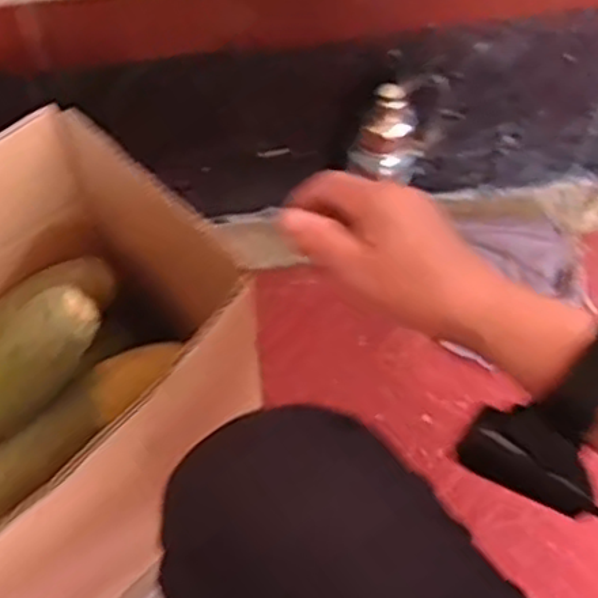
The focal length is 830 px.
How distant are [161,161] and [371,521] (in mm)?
628

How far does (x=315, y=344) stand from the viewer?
94.9cm

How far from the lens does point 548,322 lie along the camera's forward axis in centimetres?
40.2

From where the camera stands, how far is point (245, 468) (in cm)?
43.3

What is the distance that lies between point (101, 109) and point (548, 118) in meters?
0.50

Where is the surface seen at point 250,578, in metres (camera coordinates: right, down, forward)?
(-0.026, 0.149, 0.432)

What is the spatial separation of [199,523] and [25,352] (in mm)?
186

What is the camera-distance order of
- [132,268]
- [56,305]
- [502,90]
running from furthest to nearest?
[502,90] > [132,268] > [56,305]

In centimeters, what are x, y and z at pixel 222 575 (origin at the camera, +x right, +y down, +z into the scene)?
(-4.1, 14.8, 43.2)

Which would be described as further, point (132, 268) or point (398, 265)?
point (132, 268)

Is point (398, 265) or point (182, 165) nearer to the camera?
point (398, 265)

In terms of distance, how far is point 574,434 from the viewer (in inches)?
16.25

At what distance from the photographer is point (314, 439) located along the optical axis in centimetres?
43.4

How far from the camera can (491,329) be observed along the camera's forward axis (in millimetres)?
413

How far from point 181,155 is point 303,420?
1.917 feet

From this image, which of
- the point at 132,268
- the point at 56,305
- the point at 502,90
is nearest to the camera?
the point at 56,305

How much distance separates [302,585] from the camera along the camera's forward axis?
430 mm

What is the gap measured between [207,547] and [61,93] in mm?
616

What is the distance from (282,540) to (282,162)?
618 mm

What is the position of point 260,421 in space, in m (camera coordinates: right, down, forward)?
(-0.021, 0.065, 0.433)

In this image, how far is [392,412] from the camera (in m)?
0.95

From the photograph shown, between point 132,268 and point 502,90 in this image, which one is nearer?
point 132,268

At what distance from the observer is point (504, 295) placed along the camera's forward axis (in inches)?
16.07
